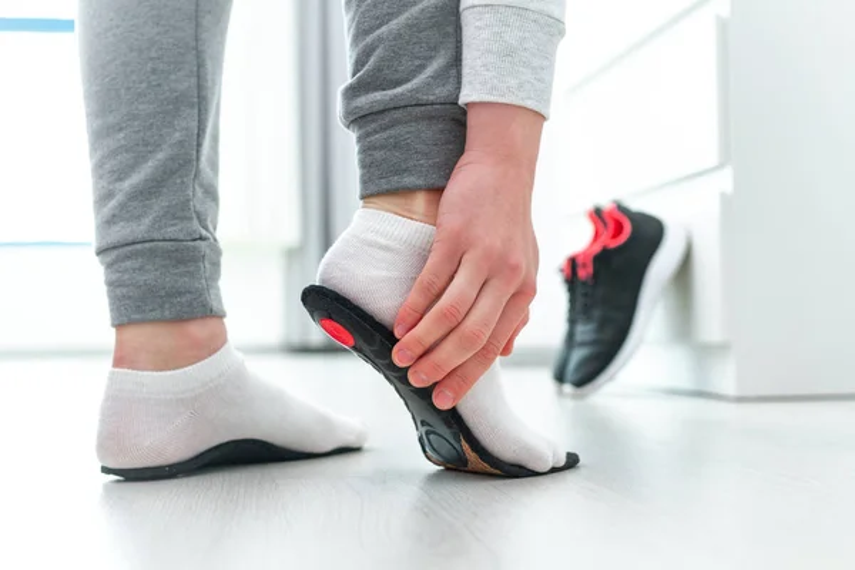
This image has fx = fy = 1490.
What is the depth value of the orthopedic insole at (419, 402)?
115.1 centimeters.
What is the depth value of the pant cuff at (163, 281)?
120.4 centimeters.
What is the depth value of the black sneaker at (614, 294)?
200.7 centimeters.
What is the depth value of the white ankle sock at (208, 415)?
125.2 centimeters.
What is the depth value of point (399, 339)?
112.3 centimeters.
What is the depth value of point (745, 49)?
189.2 centimeters.
